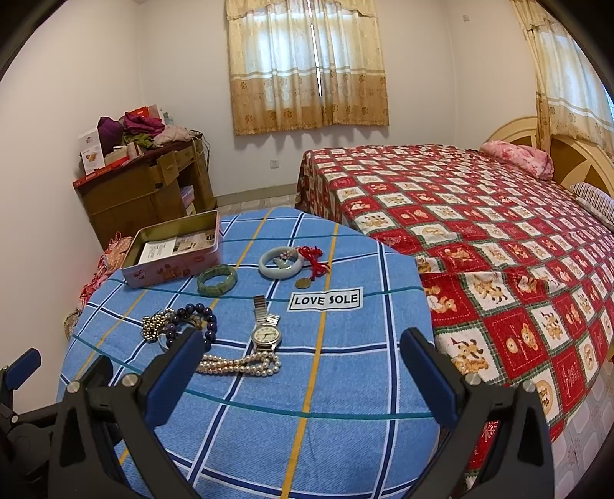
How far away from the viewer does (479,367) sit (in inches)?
7.71

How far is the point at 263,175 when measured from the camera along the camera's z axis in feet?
7.316

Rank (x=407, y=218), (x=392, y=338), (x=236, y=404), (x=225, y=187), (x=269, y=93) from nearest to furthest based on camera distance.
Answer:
(x=236, y=404) → (x=392, y=338) → (x=407, y=218) → (x=269, y=93) → (x=225, y=187)

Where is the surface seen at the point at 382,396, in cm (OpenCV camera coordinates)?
(7.5, 12.3, 18.1)

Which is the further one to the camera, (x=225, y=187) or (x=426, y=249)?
(x=225, y=187)

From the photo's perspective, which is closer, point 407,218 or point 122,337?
point 122,337

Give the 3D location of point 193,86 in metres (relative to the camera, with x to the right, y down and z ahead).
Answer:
(-0.989, -1.640, 1.569)

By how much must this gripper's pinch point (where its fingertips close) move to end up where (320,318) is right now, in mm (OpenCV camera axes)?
(24, 32, 151)

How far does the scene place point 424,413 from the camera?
158mm

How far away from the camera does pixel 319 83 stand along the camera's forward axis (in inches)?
66.10

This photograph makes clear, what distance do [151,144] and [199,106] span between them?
814 millimetres

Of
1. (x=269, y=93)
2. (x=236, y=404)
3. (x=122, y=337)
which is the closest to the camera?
(x=236, y=404)

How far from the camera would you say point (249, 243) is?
1.467 feet

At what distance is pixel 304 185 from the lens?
1.531m

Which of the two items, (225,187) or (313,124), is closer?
(313,124)

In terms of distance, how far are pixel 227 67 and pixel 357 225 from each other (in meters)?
2.121

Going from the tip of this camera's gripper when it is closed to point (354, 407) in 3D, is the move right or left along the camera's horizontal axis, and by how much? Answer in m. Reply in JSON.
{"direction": "right", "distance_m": 0.048}

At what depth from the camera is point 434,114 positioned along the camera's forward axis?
1880mm

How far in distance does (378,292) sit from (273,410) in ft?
0.615

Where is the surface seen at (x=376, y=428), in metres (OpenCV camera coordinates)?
(0.065, 0.142, 0.157)

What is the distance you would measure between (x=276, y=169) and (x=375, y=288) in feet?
7.113

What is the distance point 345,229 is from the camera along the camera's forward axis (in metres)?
0.441

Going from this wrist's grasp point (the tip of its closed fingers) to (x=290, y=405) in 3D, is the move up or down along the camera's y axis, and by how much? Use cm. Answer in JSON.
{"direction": "down", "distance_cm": 9.7}

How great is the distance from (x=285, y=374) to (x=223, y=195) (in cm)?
235.5

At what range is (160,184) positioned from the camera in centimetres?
110.1

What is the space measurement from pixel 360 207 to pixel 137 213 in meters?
1.206

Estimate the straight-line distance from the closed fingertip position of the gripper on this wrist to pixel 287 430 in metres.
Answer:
0.116
